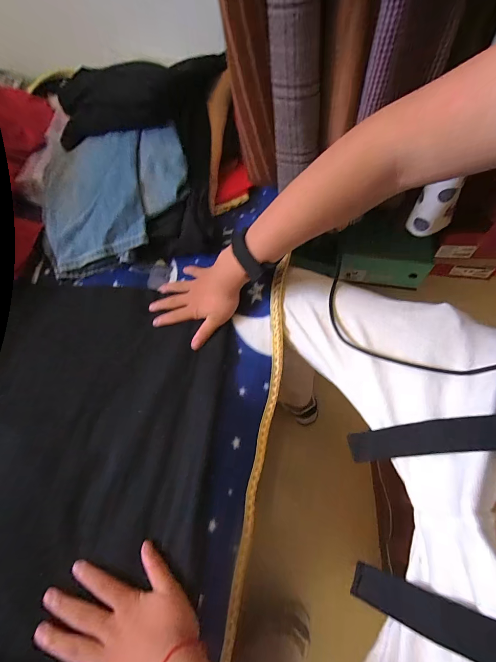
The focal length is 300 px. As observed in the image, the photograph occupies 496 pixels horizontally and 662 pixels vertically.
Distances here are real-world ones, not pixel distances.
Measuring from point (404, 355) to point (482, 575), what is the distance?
0.19 metres

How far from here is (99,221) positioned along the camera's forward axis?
0.51 metres

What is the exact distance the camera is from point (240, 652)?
55.1 centimetres

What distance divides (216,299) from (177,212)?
0.18m

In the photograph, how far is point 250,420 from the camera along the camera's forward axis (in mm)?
433

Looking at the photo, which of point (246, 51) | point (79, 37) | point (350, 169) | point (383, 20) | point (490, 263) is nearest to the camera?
point (350, 169)

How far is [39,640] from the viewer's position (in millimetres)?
297

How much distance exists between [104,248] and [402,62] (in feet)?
1.57

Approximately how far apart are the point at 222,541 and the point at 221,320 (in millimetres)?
281

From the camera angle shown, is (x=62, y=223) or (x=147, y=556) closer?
(x=147, y=556)

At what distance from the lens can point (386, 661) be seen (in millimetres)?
259

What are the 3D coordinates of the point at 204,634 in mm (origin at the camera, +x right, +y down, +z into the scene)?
(-44, 306, 303)

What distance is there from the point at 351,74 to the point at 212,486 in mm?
582

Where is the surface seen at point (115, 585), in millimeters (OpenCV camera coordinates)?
(-145, 280, 330)

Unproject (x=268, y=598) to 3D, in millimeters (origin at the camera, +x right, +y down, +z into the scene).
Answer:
(45, 590, 662)

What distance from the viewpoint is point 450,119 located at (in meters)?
0.20

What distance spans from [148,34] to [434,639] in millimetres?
1166

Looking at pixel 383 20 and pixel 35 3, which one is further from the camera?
pixel 35 3

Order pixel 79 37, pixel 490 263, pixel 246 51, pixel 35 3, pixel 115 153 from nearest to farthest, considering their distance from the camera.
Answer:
pixel 246 51 → pixel 115 153 → pixel 35 3 → pixel 79 37 → pixel 490 263

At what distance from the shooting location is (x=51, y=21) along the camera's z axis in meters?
0.75

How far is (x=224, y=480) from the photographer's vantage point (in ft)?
1.34

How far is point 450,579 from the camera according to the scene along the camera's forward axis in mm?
252

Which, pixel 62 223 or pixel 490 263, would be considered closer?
pixel 62 223
